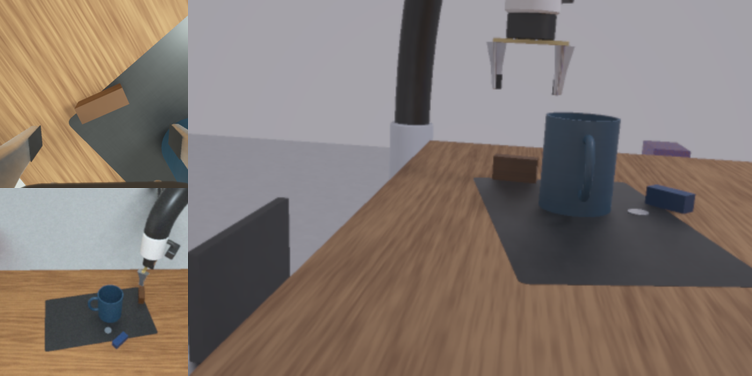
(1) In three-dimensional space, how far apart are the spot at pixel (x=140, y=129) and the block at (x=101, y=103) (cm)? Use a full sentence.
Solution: Between the spot at pixel (x=140, y=129) and the block at (x=101, y=103), the distance is 8 cm.
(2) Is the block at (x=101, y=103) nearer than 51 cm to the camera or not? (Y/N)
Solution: Y
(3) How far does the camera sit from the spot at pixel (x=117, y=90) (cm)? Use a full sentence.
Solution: From the viewpoint of this photo, the spot at pixel (x=117, y=90) is 22 cm away.
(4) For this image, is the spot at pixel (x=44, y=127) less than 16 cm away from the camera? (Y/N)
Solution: N
